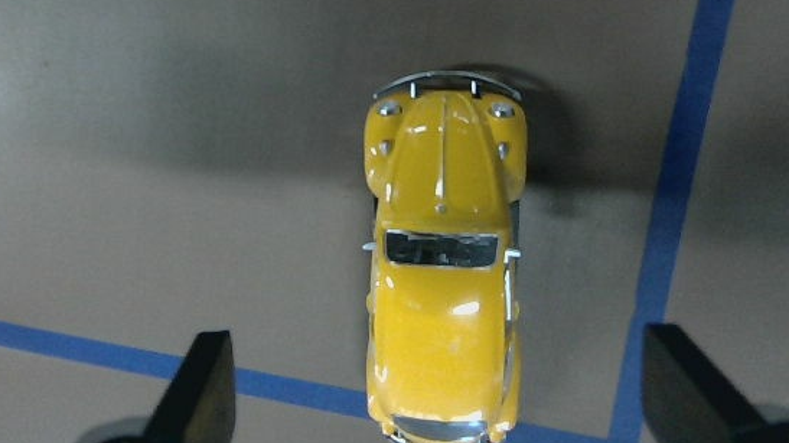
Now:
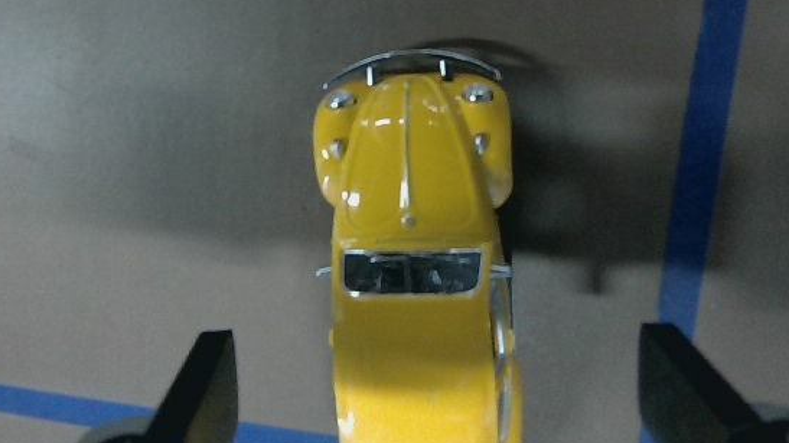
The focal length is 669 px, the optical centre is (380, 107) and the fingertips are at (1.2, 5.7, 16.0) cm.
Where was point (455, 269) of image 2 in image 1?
[476, 249]
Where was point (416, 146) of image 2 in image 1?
[450, 150]
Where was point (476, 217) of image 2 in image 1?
[496, 209]
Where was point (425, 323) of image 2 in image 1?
[450, 290]
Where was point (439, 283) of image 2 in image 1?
[463, 259]
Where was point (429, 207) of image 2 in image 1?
[458, 199]
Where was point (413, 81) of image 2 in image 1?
[449, 97]
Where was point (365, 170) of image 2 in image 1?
[407, 167]
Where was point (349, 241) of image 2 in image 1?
[390, 222]
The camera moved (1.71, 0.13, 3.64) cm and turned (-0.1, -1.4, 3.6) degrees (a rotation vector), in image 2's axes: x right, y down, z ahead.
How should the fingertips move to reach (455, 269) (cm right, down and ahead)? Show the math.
In image 1: (476, 249)
Lens distortion: small
Without the rotation = (476, 249) rotated by (0.1, 1.4, -3.6) degrees = (501, 241)
Shift in x = 501 - 455 = 46 px
Pixels from centre = 501 - 380 = 121 px
Depth = (focal length * move right - pixels from centre * move ahead) / shift = (669 * 1.71 - 121 * 3.64) / 46 = (1143.99 - 440.44) / 46 = 703.55 / 46 = 15.3 cm
Right of the camera = (x - centre x) * depth / focal length = (455 - 380) * 15.3 / 669 = 1.7 cm
Down from the camera = (y - centre y) * depth / focal length = (269 - 107) * 15.3 / 669 = 3.7 cm
From the fingertips = (right, down, depth) - fingertips = (1.7, 3.7, 15.3) - (1.2, 5.7, 16.0) = (0.5, -2.0, -0.7) cm
Between the fingers? no
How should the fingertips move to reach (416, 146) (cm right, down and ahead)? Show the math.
In image 1: (450, 150)
Lens distortion: small
Without the rotation = (450, 150) rotated by (0.1, 1.4, -3.6) degrees = (469, 144)
Shift in x = 469 - 416 = 53 px
Pixels from centre = 469 - 380 = 89 px
Depth = (focal length * move right - pixels from centre * move ahead) / shift = (669 * 1.71 - 89 * 3.64) / 53 = (1143.99 - 323.96) / 53 = 820.03 / 53 = 15.5 cm
Right of the camera = (x - centre x) * depth / focal length = (416 - 380) * 15.5 / 669 = 0.8 cm
Down from the camera = (y - centre y) * depth / focal length = (146 - 107) * 15.5 / 669 = 0.9 cm
From the fingertips = (right, down, depth) - fingertips = (0.8, 0.9, 15.5) - (1.2, 5.7, 16.0) = (-0.4, -4.8, -0.5) cm
Between the fingers? no
